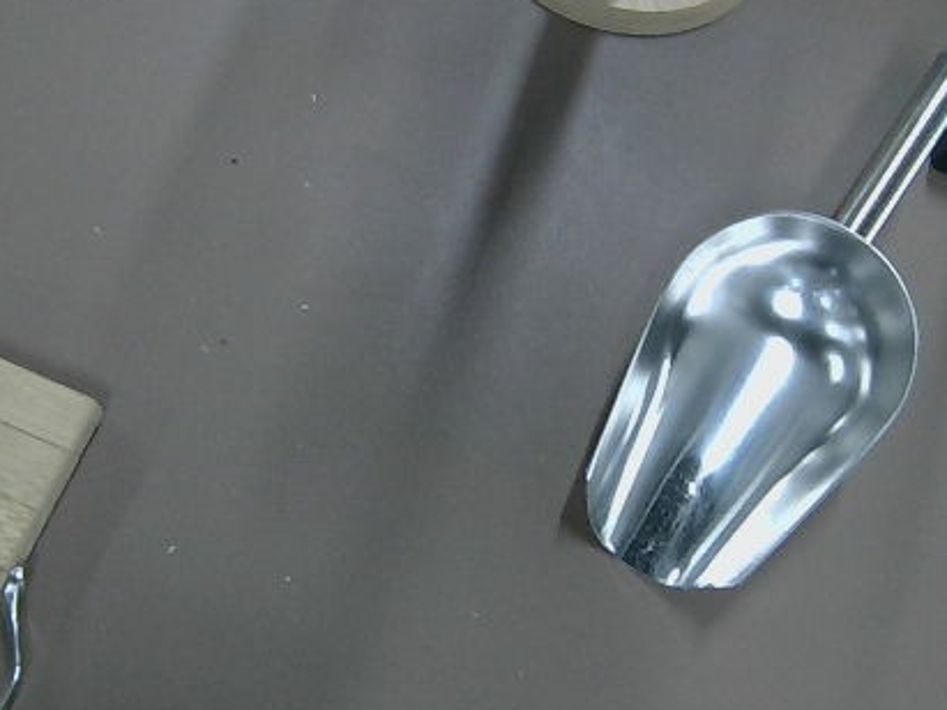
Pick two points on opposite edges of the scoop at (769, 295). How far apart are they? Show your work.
Real size ≈ 9.6 cm
Endpoints: (689, 255), (914, 367)
Size in pixels = √((914 − 689)² + (367 − 255)²) = 251 px
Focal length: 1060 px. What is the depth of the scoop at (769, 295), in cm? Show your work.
Distance from the camera = focal length × real size / size in pixels = 1060 × 9.6 / 251 = 40.5 cm
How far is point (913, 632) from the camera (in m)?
0.411
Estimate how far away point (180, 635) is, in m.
0.376
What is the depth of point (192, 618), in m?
0.379
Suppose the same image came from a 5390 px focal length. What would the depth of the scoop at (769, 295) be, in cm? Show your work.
Distance from the camera = focal length × real size / size in pixels = 5390 × 9.6 / 251 = 206.2 cm
